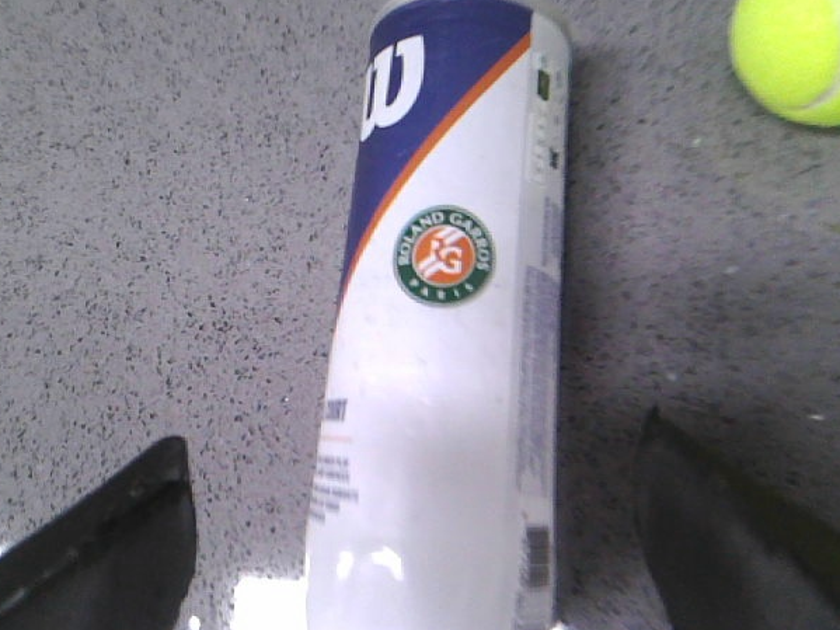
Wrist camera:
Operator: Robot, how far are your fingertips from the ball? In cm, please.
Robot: About 19.5 centimetres straight-line.
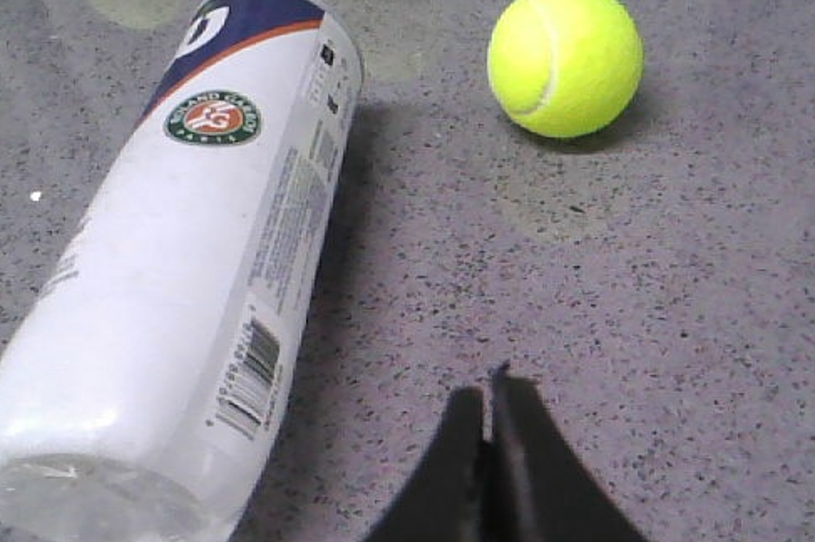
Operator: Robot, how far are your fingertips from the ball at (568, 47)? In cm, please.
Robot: About 24.1 centimetres straight-line.
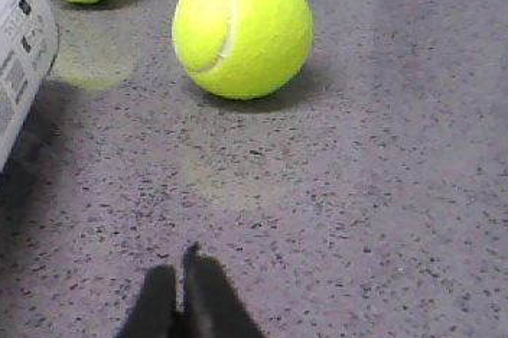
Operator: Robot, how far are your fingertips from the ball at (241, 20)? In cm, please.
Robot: About 21.4 centimetres straight-line.
